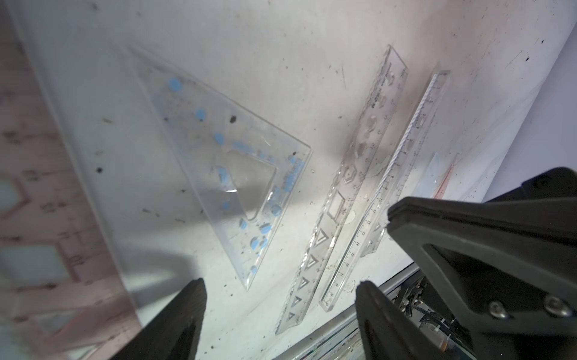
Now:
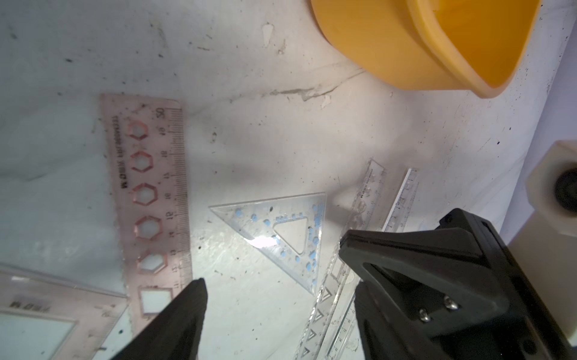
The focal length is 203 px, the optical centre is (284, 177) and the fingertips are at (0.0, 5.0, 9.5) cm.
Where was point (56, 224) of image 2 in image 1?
out of view
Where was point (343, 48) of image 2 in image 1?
out of view
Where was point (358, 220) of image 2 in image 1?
[365, 143]
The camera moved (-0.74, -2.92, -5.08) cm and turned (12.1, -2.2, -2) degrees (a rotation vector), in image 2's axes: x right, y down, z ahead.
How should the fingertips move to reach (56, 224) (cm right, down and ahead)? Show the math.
Same point in image 1: out of view, so can't triangulate
Depth ≈ 8.3 cm
Right of the camera = (x − centre x) × depth ÷ focal length = (56 − 284) × 8.3 ÷ 203 = -9.3 cm
Down from the camera = (y − centre y) × depth ÷ focal length = (224 − 177) × 8.3 ÷ 203 = 1.9 cm
From the fingertips = (right, down, depth) − fingertips = (-9.3, 1.9, 8.3) − (0.0, 5.0, 9.5) = (-9.3, -3.1, -1.2) cm
Between the fingers? no
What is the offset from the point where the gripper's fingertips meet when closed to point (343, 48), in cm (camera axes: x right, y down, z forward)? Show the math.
Same point in image 1: out of view, so can't triangulate
Depth ≈ 12.7 cm
Right of the camera ≈ 3.7 cm
Down from the camera ≈ -7.6 cm
From the fingertips = (right, down, depth) − fingertips = (3.7, -7.6, 12.7) − (0.0, 5.0, 9.5) = (3.7, -12.6, 3.2) cm
Between the fingers? no
